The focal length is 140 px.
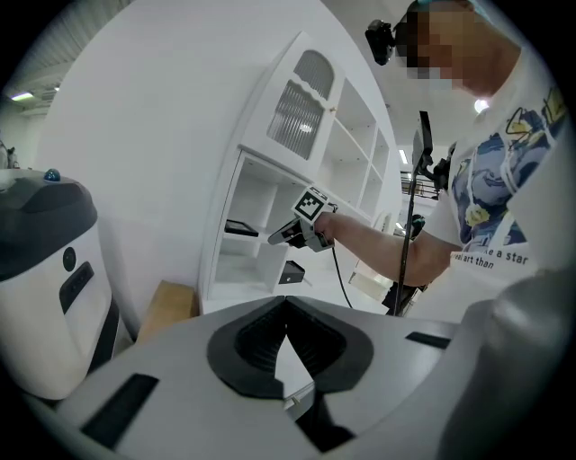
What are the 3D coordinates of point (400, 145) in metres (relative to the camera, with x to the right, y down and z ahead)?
(3.166, -2.358, 2.725)

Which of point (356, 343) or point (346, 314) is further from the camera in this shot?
point (346, 314)

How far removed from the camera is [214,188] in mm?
519

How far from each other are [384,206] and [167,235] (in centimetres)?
208.9

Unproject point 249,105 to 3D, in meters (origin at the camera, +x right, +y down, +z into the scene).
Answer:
(-0.125, -0.427, 0.360)

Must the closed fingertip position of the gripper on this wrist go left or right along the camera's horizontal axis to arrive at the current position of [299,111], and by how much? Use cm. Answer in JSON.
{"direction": "right", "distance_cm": 3.6}

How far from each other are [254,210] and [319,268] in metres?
0.73

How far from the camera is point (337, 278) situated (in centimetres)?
101.0

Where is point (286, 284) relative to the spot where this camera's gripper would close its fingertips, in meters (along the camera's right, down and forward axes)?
(-0.006, 0.234, 0.577)

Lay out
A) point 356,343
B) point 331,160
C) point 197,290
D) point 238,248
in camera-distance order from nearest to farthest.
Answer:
point 356,343 → point 197,290 → point 238,248 → point 331,160

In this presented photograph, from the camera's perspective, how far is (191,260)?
54.6 cm

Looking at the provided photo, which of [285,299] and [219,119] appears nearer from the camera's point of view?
[285,299]

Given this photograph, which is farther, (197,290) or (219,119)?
(197,290)

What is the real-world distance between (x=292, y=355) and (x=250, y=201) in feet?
2.01

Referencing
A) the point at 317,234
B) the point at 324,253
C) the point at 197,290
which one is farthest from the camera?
the point at 324,253

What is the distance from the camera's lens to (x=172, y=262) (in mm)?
506

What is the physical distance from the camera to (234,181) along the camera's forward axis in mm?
358

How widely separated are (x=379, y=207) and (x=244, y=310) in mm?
1783

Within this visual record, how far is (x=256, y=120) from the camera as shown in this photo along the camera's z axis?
1.033 feet

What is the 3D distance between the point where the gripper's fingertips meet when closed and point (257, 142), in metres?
0.38

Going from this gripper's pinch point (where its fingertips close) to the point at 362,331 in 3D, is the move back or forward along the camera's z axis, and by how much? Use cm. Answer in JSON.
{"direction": "back", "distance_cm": 5.6}

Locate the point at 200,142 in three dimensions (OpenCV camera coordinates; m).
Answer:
(-0.350, -0.359, 0.443)

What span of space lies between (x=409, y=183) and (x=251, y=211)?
501.0 centimetres

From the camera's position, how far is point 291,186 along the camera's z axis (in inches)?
22.62

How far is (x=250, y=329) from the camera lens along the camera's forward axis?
63mm

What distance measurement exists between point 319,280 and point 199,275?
28.18 inches

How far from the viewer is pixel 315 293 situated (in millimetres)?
698
